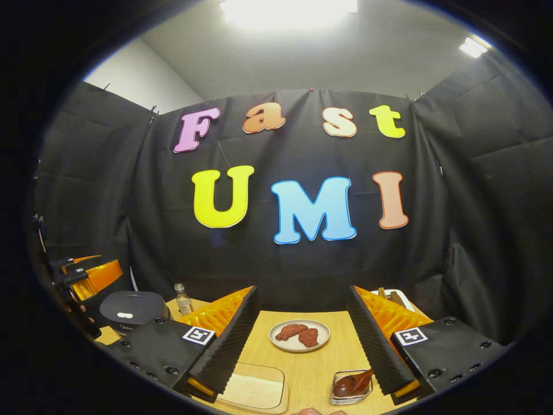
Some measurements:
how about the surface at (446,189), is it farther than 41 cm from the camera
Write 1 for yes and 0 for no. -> 1
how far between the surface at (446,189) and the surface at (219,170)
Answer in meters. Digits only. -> 1.151
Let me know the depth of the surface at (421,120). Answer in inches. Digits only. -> 29.0
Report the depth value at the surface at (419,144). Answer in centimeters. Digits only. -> 74.9
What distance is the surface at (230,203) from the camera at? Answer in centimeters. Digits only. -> 81.8
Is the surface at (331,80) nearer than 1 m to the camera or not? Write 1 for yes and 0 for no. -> 0
